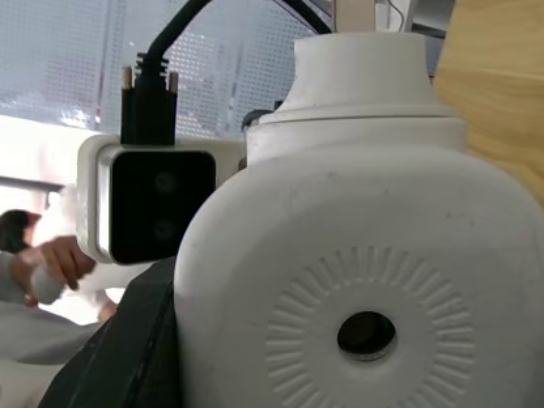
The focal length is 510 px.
Query: Estimate depth: the spot at 171,192. Reply in plain English.
Result: Approximately 18.9 centimetres.
Query: Distance of the spot at 328,281 from the lens? Reply in plain English.
Result: Maybe 7.1 centimetres.
Query: What's the depth to the spot at 230,254? Reply in plain English.
Result: Approximately 7.1 centimetres.
Query: Give the depth of the spot at 392,154 relative to the camera. Reply in plain English.
Result: It's 7.0 centimetres away.
Query: Could you work out the distance between the spot at 392,154 and the spot at 203,301? Reply in plain English.
Result: Roughly 3.3 centimetres in a straight line.
Query: Let me check the distance from the spot at 328,281 to the spot at 169,375. Reply in plain English.
Result: 2.6 centimetres or so.
